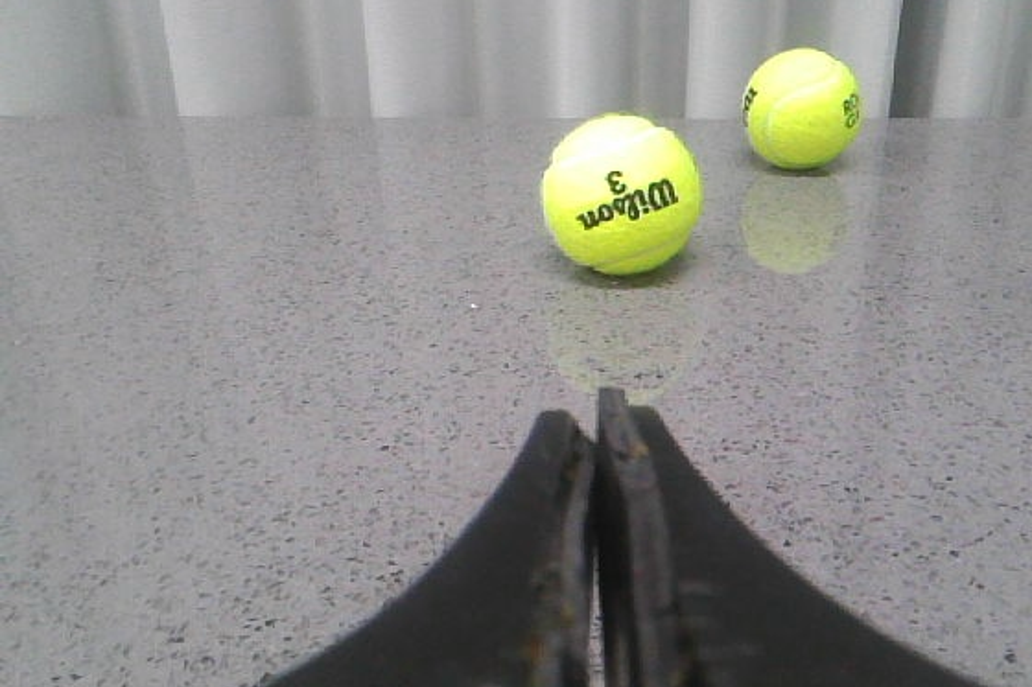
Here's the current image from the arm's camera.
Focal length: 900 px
The width across the ball seen at (620, 185) works out to 6.5 centimeters.
